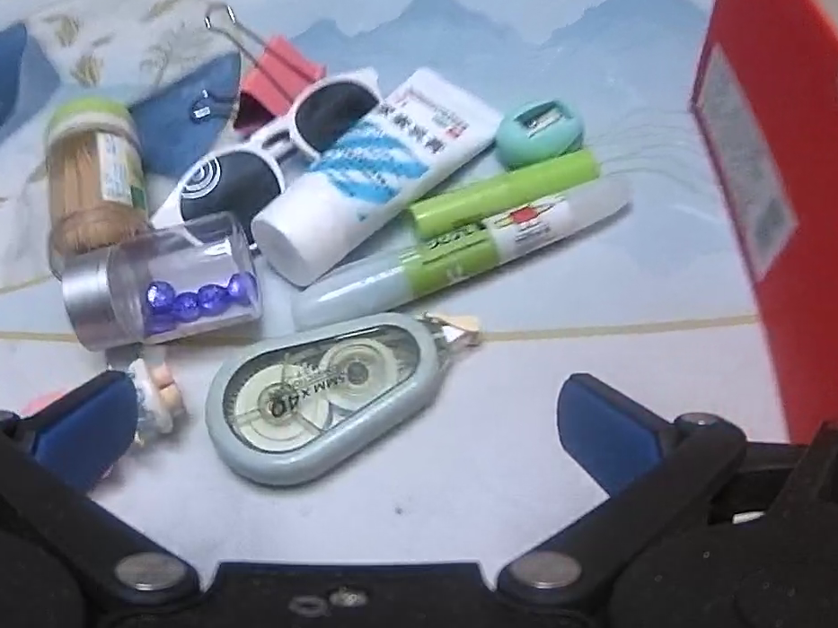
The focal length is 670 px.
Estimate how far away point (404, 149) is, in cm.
27.5
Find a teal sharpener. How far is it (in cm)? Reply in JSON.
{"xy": [541, 134], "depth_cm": 27.6}
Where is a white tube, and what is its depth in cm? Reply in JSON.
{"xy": [374, 172], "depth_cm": 26.3}
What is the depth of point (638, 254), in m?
0.256
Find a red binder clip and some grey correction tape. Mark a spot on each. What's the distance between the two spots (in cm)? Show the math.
Red binder clip: pixel (280, 69), depth: about 31.7 cm
Grey correction tape: pixel (330, 396), depth: about 22.4 cm
Offset in the image plane: about 13.6 cm
Depth offset = 31.7 - 22.4 = 9.3 cm
Distance = sqrt(offset in the image plane^2 + depth offset^2) = sqrt(13.6^2 + 9.3^2) = 16.5 cm
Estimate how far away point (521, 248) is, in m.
0.252
